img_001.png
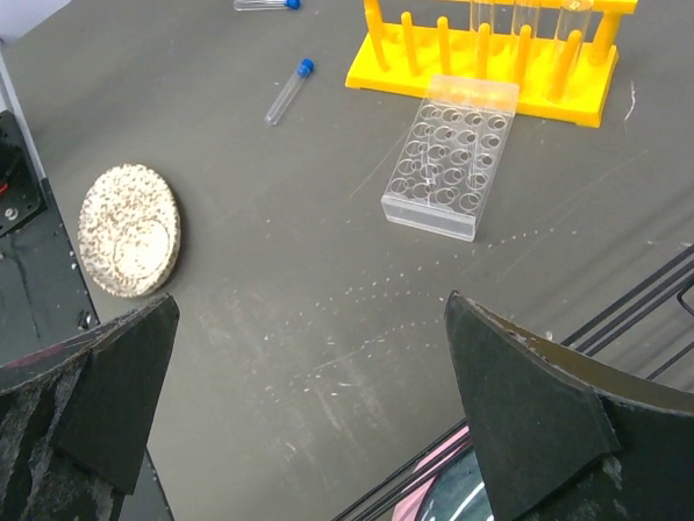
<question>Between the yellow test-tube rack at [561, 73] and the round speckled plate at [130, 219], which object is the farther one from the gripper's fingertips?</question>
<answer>round speckled plate</answer>
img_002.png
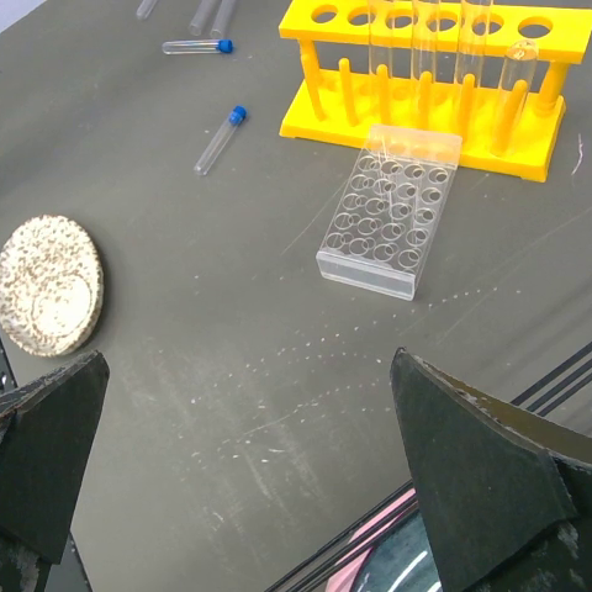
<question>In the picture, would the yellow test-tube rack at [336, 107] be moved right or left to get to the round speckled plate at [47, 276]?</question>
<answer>left</answer>
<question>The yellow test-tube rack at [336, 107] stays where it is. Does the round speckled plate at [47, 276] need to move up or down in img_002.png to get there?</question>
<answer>up</answer>
